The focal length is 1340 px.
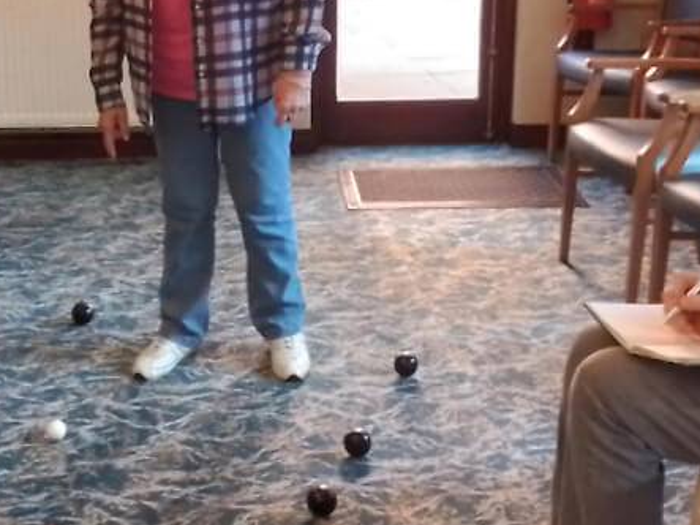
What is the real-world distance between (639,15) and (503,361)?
2514mm

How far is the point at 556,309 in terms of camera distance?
368 centimetres

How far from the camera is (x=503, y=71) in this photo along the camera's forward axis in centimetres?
548

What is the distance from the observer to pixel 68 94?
5078 millimetres

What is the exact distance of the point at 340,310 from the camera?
3.64 m

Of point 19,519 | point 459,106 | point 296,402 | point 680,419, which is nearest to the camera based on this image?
point 680,419

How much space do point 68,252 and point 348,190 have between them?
3.86 feet

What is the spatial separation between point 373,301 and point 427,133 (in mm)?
1975

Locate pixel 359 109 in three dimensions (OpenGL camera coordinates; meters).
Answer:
(0.04, 0.63, -5.50)

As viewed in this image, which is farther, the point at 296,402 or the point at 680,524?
the point at 296,402

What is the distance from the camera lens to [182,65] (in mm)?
2913

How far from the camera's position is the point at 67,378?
3163mm

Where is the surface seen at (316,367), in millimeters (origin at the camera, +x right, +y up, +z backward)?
(-81, -254, -3262)

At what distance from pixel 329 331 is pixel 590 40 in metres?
2.33

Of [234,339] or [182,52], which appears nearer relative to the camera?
[182,52]

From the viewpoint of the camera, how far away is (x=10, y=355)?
130 inches

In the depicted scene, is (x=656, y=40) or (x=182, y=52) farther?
(x=656, y=40)

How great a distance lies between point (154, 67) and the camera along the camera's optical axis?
9.67 ft

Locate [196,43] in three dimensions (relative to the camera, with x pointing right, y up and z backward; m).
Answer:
(-0.33, 0.47, -2.83)

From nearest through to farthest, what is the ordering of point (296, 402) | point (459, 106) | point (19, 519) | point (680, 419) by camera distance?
point (680, 419) → point (19, 519) → point (296, 402) → point (459, 106)

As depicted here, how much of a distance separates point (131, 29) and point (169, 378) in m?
0.82

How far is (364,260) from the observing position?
408cm

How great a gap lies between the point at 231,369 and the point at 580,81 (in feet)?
7.34
